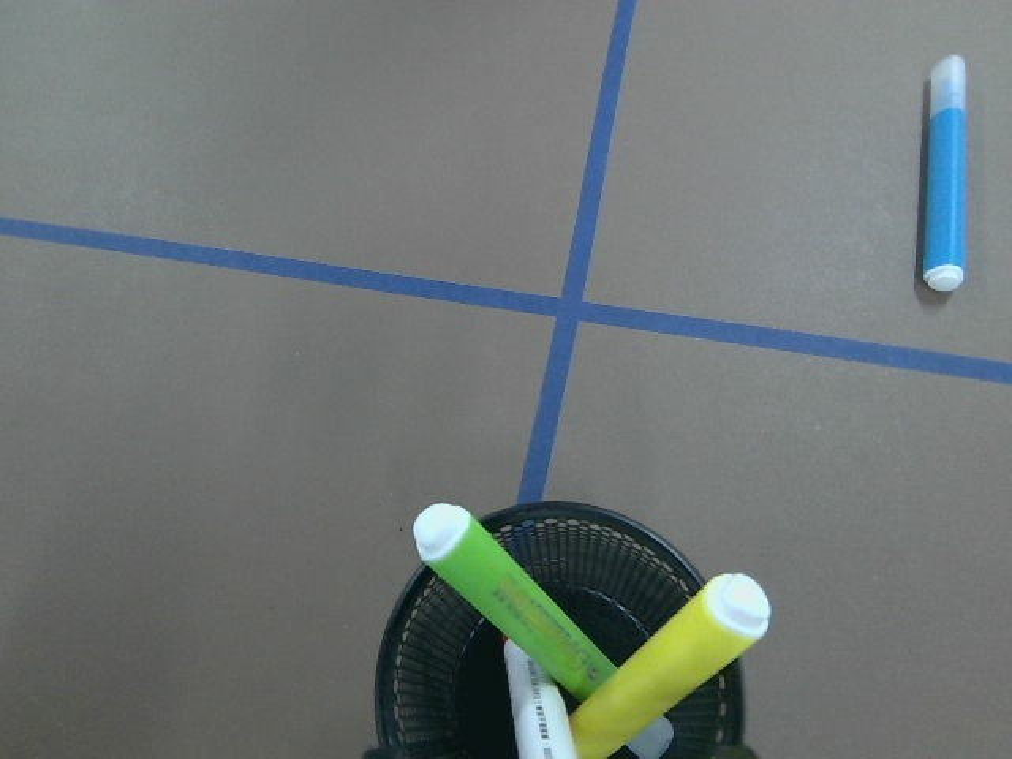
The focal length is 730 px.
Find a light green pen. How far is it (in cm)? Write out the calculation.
Position in the image: (454, 544)
Endpoints: (489, 620), (531, 579)
Span in pixels = √((531 − 489)² + (620 − 579)²) = 59 px
Real span ≈ 1.5 cm
Distance = focal length × real span / span in pixels = 730 × 1.5 / 59 = 18.6 cm
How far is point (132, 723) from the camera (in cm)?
27.7
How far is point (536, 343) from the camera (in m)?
0.330
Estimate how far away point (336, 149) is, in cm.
38.6
